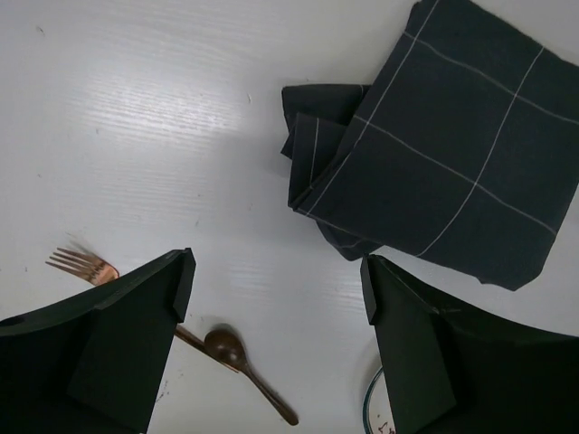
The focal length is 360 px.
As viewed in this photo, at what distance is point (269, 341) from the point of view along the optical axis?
0.376 meters

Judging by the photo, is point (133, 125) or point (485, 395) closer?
point (485, 395)

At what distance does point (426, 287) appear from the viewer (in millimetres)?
104

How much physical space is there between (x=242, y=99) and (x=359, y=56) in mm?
107

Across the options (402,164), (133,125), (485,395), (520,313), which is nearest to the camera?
(485,395)

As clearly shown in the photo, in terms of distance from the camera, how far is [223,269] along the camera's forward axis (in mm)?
348

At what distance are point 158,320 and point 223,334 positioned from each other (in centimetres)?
25.0

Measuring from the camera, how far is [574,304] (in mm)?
398

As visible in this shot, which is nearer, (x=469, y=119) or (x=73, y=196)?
(x=469, y=119)

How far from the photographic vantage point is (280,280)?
357 mm

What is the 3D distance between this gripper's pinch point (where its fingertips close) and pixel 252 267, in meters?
0.204

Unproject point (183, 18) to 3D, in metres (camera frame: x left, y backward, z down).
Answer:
(0.085, -0.283, -0.162)

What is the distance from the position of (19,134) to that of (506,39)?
0.417 metres

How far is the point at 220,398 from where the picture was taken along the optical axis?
391 mm

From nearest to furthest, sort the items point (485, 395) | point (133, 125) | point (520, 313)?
1. point (485, 395)
2. point (133, 125)
3. point (520, 313)

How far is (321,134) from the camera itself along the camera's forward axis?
284 mm

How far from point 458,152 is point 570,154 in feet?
0.333

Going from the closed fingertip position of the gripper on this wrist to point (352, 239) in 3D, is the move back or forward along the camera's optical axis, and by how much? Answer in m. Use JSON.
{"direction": "forward", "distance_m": 0.159}

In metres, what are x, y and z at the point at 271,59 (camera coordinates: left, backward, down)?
(0.015, -0.297, -0.135)

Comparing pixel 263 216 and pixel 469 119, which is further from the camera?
pixel 263 216

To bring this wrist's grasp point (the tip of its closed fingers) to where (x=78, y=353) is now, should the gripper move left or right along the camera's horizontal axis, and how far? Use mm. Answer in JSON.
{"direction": "left", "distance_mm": 39}

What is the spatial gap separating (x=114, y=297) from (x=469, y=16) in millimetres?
341

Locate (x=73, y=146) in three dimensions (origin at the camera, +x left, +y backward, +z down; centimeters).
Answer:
(18.5, -30.2, -6.4)

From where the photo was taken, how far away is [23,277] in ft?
1.083

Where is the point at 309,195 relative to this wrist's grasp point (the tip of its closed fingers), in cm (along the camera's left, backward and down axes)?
(-2.2, -13.1, -3.6)

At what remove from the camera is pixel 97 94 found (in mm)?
293

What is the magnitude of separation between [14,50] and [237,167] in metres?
0.196
